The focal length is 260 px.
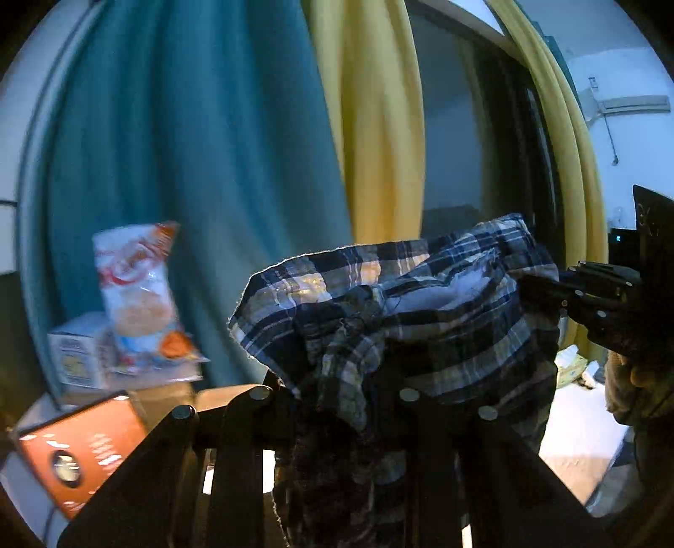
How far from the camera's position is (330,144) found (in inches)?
17.32

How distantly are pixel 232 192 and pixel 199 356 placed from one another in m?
0.33

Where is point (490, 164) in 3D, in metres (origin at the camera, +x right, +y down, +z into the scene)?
(0.774, -0.566, 1.033)

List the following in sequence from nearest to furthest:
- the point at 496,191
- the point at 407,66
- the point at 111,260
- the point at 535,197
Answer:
the point at 111,260, the point at 407,66, the point at 535,197, the point at 496,191

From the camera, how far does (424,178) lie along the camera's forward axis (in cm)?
54.4

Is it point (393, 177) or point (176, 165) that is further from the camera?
point (393, 177)

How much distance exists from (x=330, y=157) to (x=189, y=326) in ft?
1.41

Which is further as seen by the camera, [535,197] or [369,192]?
[535,197]

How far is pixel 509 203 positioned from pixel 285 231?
1128mm

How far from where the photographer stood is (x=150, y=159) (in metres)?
0.40

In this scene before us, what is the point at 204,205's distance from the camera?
1.437 ft

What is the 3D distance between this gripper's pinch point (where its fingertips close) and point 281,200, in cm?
39.2

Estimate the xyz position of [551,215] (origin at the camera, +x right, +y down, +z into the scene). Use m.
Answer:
(0.954, -0.278, 0.827)

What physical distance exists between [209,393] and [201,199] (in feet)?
1.29

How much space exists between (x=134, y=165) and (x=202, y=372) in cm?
48.4

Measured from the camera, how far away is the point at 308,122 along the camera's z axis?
1.404 ft

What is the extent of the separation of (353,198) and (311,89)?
25.4cm

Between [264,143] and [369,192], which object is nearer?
[264,143]

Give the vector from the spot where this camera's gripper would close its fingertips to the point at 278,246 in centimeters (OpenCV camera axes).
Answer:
(-10.6, -9.4, 35.1)

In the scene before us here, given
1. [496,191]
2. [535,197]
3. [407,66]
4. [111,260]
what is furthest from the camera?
[496,191]

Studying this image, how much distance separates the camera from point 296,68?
0.40 metres

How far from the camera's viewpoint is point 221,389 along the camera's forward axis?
479 mm

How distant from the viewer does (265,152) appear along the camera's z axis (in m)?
0.44

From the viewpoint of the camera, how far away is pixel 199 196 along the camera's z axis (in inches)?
17.04

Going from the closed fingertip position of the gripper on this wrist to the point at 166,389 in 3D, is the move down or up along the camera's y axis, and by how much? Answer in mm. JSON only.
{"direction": "down", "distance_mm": 151}

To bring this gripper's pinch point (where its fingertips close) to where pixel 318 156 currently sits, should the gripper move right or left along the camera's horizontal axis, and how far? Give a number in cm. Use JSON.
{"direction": "left", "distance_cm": 3.1}

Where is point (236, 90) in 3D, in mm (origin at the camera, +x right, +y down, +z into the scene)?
(-201, -384, 403)
